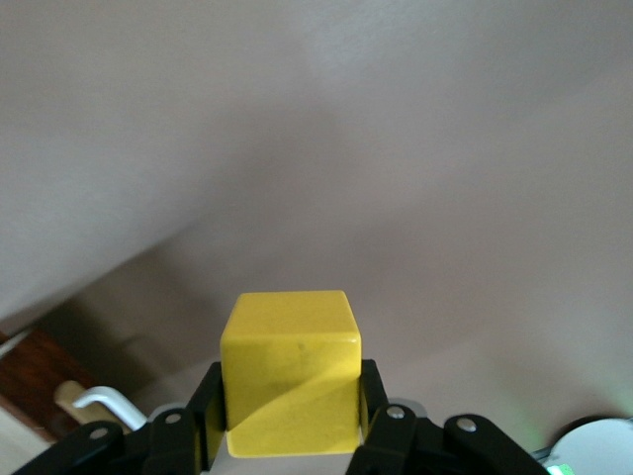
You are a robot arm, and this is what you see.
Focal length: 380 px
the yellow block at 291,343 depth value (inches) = 5.3
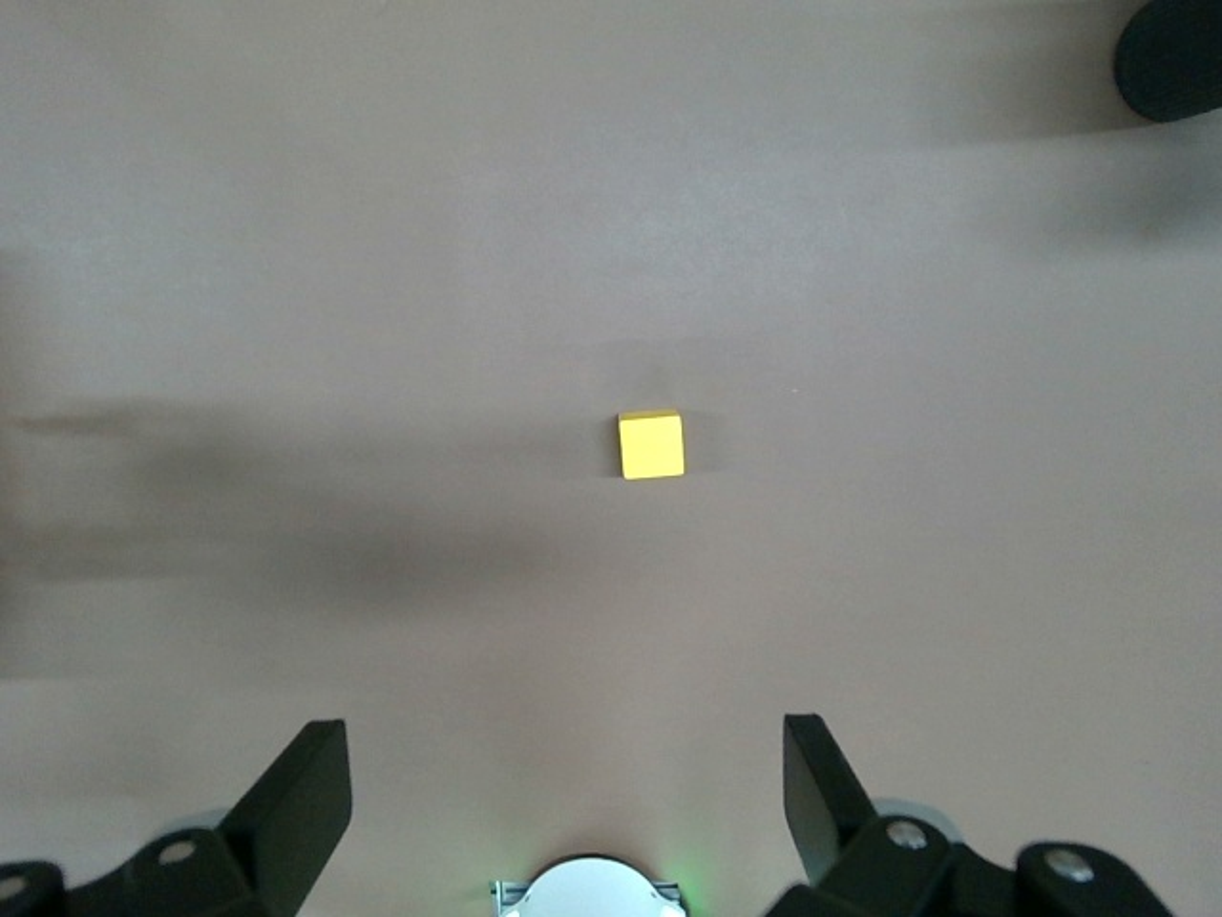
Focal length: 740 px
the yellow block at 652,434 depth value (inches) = 23.5
